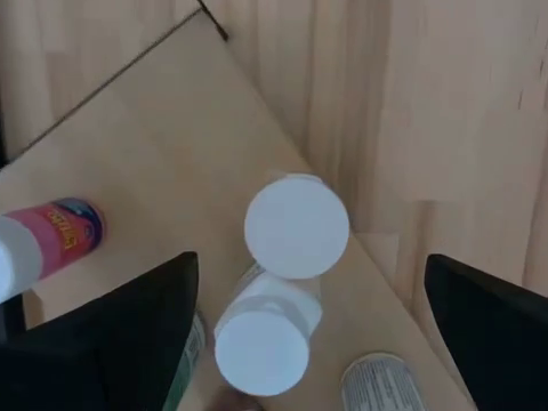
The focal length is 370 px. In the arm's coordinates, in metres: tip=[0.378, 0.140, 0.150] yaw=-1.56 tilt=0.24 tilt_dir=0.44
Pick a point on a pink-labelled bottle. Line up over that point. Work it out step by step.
Pink-labelled bottle: pixel (1, 251)
Going straight down, the gripper lands at: (322, 238)
Gap right in the picture ~ -0.135 m
Gap up in the picture ~ -0.005 m
Picture right, in the arm's axes = (cos(yaw), sin(yaw)) = (cos(-1.56), sin(-1.56)) = (0.011, -1.000)
Picture up, in the arm's axes = (-sin(yaw), cos(yaw)) = (1.000, 0.011)
Move = gap right * picture right + gap up * picture up = -0.135 * (0.011, -1.000) + (-0.005) * (1.000, 0.011) = (-0.006, 0.135) m
Target = tip + move = (0.378, 0.140) + (-0.006, 0.135) = (0.372, 0.275) m
Length of the move = sqrt((-0.006)**2 + 0.135**2) = 0.135 m
Lined up before moving (within 0.02 m)? 0.135 >= 0.02, so no
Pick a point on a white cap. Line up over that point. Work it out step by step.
White cap: pixel (296, 224)
Going straight down, the gripper lands at: (322, 238)
Gap right in the picture ~ -0.011 m
Gap up in the picture ~ 0.005 m
Picture right, in the arm's axes = (cos(yaw), sin(yaw)) = (cos(-1.56), sin(-1.56)) = (0.011, -1.000)
Picture up, in the arm's axes = (-sin(yaw), cos(yaw)) = (1.000, 0.011)
Move = gap right * picture right + gap up * picture up = -0.011 * (0.011, -1.000) + 0.005 * (1.000, 0.011) = (0.005, 0.011) m
Target = tip + move = (0.378, 0.140) + (0.005, 0.011) = (0.383, 0.151) m
Length of the move = sqrt(0.005**2 + 0.011**2) = 0.012 m
Lined up before moving (within 0.02 m)? 0.012 < 0.02, so yes
